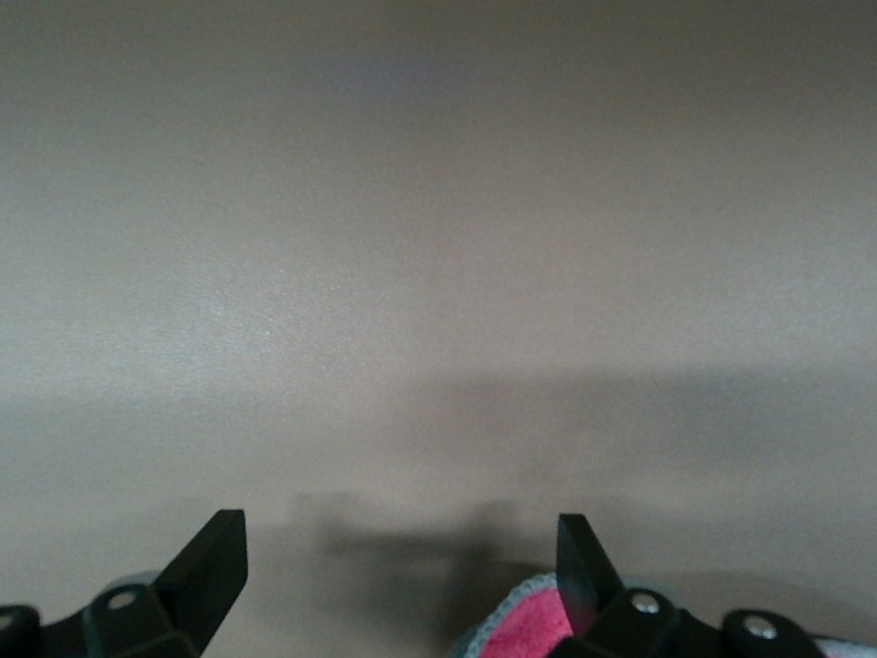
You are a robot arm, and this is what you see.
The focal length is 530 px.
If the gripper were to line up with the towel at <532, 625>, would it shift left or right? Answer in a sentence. Measured against the claw, the towel at <532, 625> lies right.
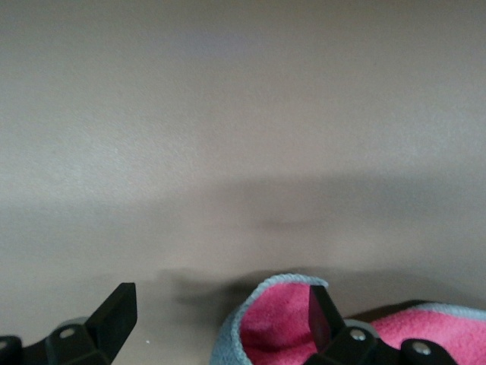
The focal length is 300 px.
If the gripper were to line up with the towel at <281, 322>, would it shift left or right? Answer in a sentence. Measured against the claw, the towel at <281, 322> lies right.
